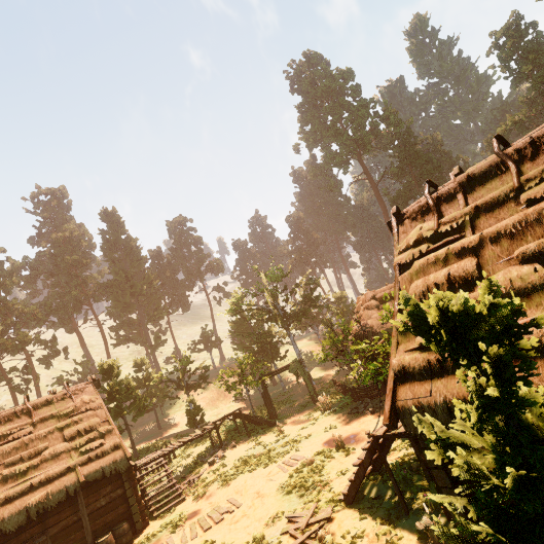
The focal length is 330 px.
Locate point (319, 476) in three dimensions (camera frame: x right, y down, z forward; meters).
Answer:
(1.90, 8.21, 13.55)

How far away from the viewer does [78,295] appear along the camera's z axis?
5167cm

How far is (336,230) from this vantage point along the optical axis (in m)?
68.7

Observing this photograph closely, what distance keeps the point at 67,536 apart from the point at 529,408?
18769 millimetres

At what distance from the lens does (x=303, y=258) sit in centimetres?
6151

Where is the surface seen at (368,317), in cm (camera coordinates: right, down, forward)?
(687, 316, 2353)

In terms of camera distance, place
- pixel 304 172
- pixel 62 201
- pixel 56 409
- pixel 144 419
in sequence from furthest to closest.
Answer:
pixel 304 172 > pixel 62 201 > pixel 144 419 > pixel 56 409

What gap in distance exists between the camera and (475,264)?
7.08 metres

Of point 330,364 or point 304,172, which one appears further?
point 304,172

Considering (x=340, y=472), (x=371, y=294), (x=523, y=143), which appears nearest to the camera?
(x=523, y=143)

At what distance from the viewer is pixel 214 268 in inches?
2467

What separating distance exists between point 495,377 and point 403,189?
60.1 meters

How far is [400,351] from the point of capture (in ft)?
25.1

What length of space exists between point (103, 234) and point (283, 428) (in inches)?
1997

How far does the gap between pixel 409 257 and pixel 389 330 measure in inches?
578

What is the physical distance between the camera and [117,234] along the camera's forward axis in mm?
55750

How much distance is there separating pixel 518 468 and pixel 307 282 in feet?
110

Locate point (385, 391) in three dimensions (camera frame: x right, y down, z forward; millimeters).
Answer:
(5043, 5283, 14889)

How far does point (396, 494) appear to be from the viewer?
10267 mm

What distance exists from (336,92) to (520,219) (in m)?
64.3

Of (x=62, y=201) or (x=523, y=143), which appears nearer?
(x=523, y=143)

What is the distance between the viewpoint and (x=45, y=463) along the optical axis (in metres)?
15.8

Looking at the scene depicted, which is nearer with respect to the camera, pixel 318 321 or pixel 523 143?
pixel 523 143
